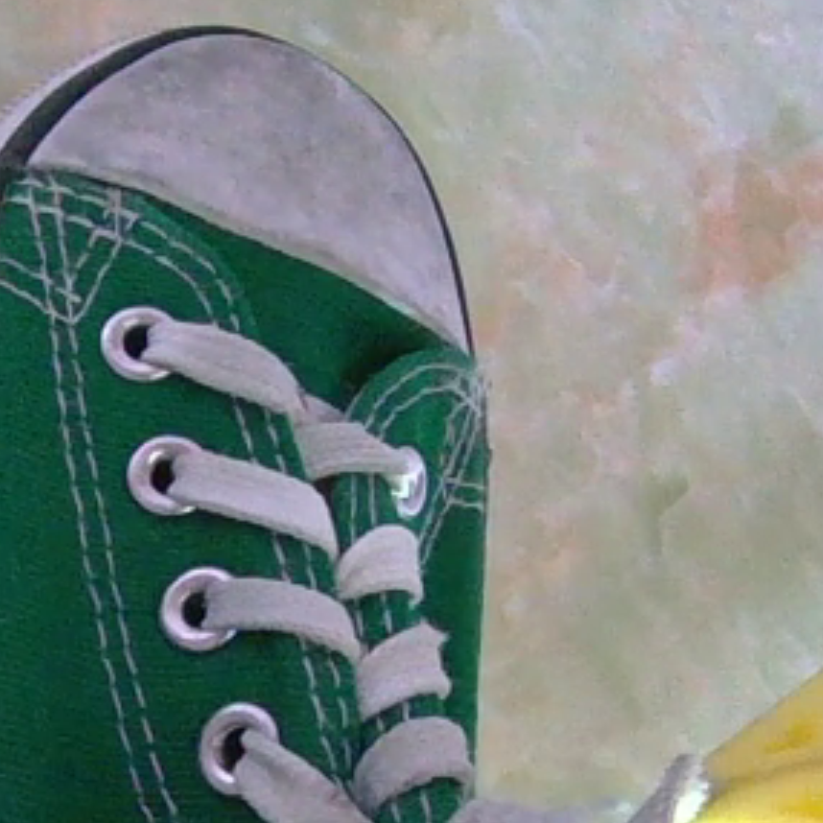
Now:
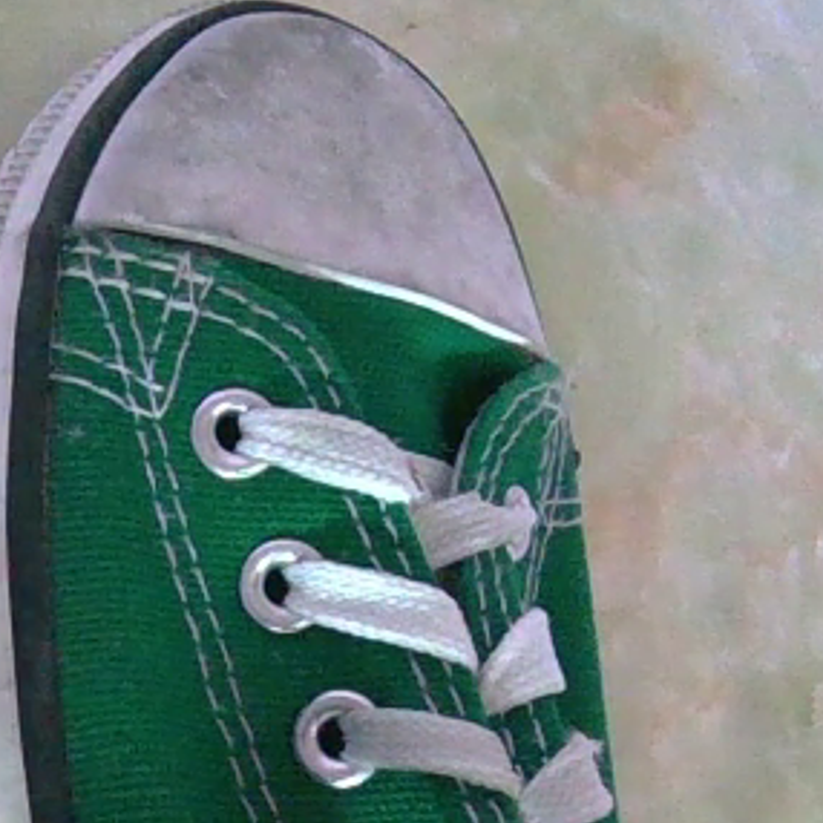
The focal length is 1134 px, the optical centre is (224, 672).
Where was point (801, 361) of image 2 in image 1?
[618, 184]
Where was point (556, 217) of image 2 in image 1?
hidden
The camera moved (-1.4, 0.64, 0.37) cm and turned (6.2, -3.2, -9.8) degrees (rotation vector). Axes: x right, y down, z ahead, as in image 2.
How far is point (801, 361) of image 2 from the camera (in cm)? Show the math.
Match in image 1: (618, 184)
Lens distortion: small
Corrected for the turn = (618, 184) rotated by (-6.2, 3.2, 9.8) degrees = (741, 391)
Disparity in x = 741 − 801 = -60 px
Pixels from centre = 741 − 224 = 517 px
Depth = (focal length × move right − pixels from centre × move ahead) ÷ disparity = (1134 × (-1.4) − 517 × 0.37) ÷ (-60) = (-1587.6 − 191.29) ÷ (-60) = -1778.89 ÷ (-60) = 29.6 cm
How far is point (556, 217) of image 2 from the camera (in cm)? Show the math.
Match in image 1: hidden, so can't triangulate
Depth by eye ≈ 24.2 cm
